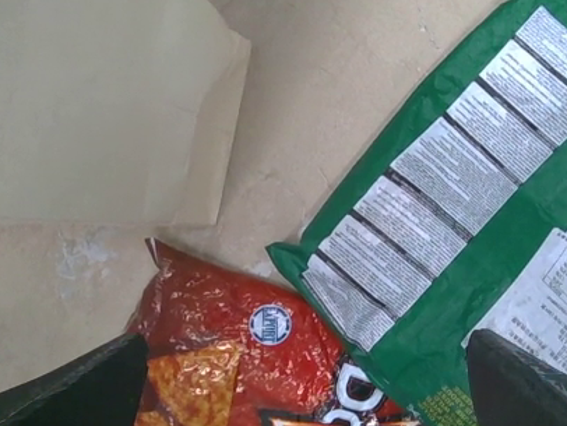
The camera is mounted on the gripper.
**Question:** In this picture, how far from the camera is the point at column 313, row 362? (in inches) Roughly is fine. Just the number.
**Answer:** 12

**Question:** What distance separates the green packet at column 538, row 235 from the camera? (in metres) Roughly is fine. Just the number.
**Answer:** 0.29

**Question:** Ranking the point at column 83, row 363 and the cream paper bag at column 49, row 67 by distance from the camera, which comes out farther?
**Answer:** cream paper bag at column 49, row 67

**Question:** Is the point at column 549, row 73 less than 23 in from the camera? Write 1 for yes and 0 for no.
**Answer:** 1

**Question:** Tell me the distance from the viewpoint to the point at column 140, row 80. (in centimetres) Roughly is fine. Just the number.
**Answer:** 25

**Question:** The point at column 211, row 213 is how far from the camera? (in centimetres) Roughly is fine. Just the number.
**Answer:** 35

